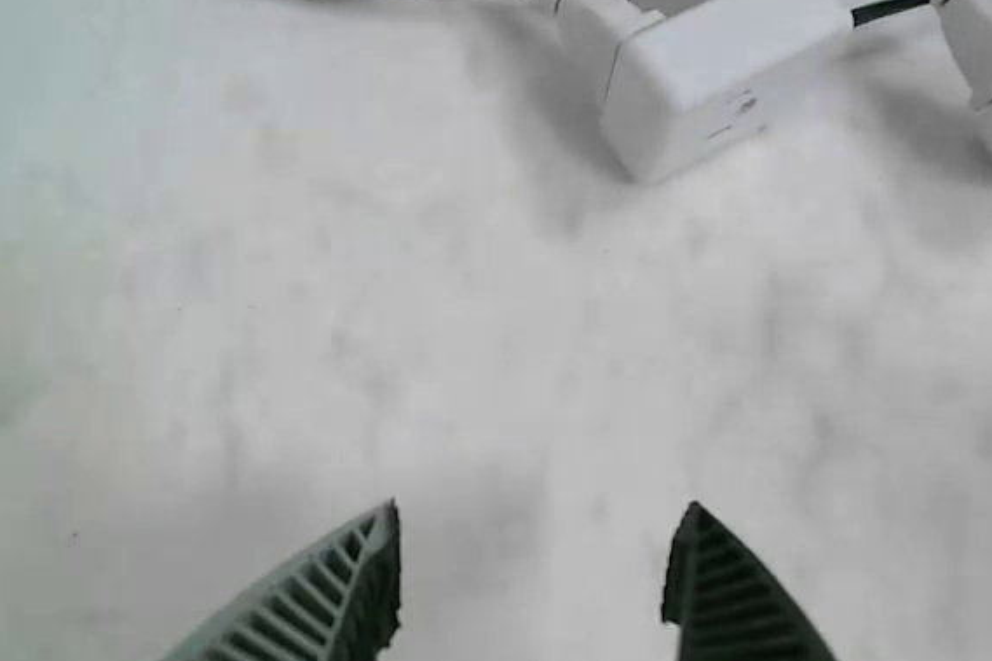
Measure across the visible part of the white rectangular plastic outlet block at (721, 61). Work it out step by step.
Actual size ≈ 3.1 cm
Opposite edges: (695, 9), (755, 129)
Size in pixels = √((755 - 695)² + (129 - 9)²) = 134 px
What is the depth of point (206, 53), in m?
0.209
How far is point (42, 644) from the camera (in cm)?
15.8
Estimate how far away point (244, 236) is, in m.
0.188
